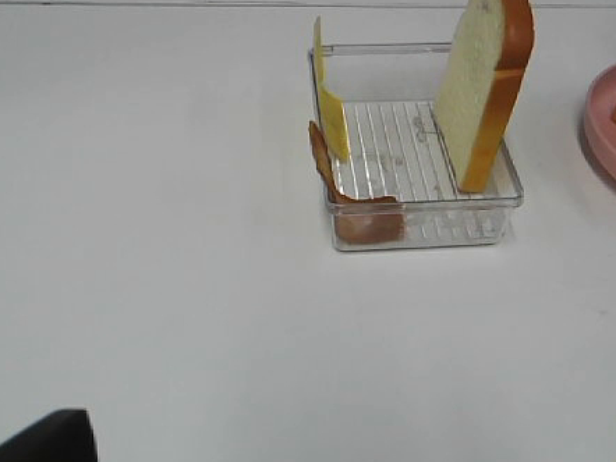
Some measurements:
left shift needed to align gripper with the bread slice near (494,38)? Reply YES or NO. NO
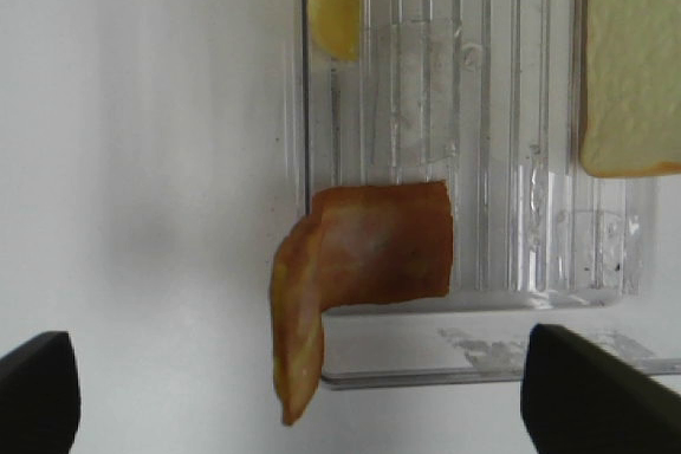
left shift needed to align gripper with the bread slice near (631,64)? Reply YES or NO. NO
